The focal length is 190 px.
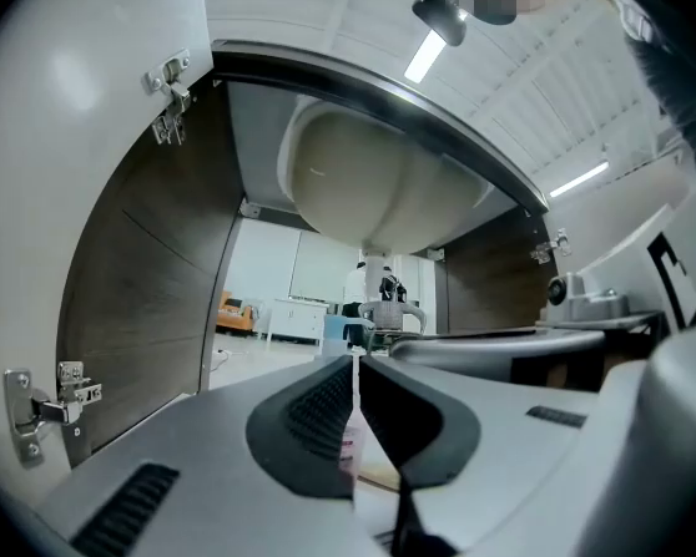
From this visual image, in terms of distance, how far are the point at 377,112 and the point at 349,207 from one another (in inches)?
7.12

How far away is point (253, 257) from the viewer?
3690 mm

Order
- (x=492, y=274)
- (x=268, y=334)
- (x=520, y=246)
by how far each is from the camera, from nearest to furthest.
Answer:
(x=520, y=246), (x=492, y=274), (x=268, y=334)

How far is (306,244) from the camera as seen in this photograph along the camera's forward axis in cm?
417.3

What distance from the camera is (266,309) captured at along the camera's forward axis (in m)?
3.42

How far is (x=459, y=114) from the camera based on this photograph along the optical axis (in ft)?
0.78

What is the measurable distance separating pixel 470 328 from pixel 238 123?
80.6 centimetres

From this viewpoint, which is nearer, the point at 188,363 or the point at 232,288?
the point at 188,363

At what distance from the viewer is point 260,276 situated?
366.1 centimetres

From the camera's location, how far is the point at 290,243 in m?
4.04

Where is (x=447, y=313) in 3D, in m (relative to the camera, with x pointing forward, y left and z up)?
(0.635, -0.359, -0.130)

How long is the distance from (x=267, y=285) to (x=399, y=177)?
12.502ft

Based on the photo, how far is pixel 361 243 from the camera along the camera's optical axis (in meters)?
0.43

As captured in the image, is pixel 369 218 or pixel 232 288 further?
pixel 232 288

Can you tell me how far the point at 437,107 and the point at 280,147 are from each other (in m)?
0.32

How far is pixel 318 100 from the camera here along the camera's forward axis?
23.5 cm

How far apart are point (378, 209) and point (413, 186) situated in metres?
0.08

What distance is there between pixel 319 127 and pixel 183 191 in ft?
0.80

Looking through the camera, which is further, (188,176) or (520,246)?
(520,246)

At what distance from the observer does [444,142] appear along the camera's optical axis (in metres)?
0.23

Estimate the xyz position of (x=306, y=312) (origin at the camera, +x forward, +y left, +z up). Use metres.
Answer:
(3.349, 0.755, -0.615)

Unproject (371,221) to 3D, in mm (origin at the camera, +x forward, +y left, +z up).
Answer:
(366, -47, 116)

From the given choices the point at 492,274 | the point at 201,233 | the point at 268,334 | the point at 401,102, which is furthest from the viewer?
the point at 268,334
